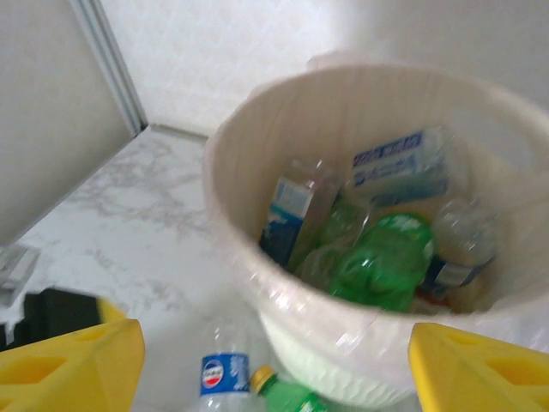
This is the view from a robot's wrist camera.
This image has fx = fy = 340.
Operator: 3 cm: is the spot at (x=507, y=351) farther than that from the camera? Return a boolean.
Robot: True
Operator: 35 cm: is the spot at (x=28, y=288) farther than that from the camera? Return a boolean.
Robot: True
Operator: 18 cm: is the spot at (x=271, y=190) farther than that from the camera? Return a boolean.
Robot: True
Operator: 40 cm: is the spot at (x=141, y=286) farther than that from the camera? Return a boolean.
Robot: True
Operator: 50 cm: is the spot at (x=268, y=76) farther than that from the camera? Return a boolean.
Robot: True
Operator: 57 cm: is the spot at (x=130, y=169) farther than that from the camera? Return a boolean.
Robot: True
